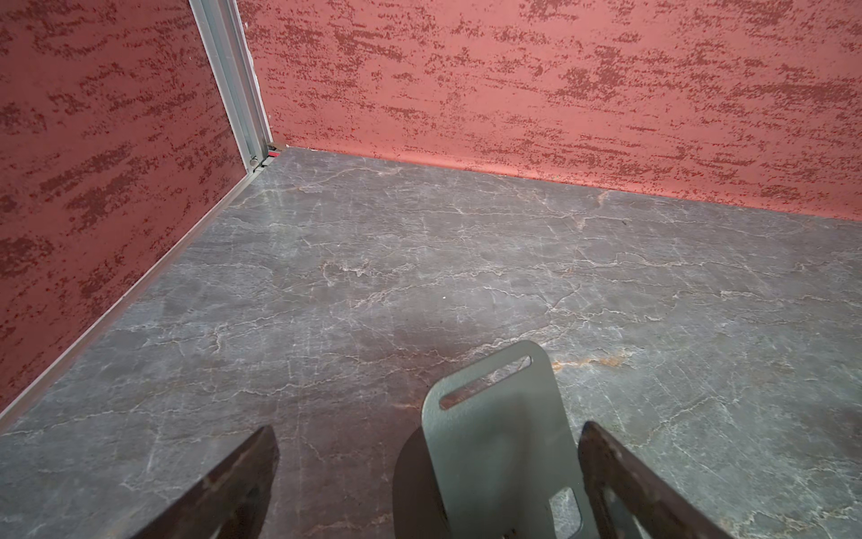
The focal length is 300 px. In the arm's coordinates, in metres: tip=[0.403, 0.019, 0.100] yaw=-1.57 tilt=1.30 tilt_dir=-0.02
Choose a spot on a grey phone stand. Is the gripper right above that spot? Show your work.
Grey phone stand: at (499, 448)
Spot straight below the gripper: (423, 453)
Error right in the image ≈ 0.028 m
Error up in the image ≈ 0.004 m
Image right, in the arm's axes = (cos(yaw), sin(yaw)) = (cos(-1.57), sin(-1.57)) = (0.001, -1.000)
Image up, in the arm's axes = (-sin(yaw), cos(yaw)) = (1.000, 0.001)
Move = error right × image right + error up × image up = 0.028 × (0.001, -1.000) + 0.004 × (1.000, 0.001) = (0.004, -0.028) m
Goal = tip + move = (0.403, 0.019) + (0.004, -0.028) = (0.407, -0.009) m
Distance to move = √(0.004² + (-0.028)²) = 0.028 m
Lined up (within 0.02 m)? 0.028 ≥ 0.02, so no
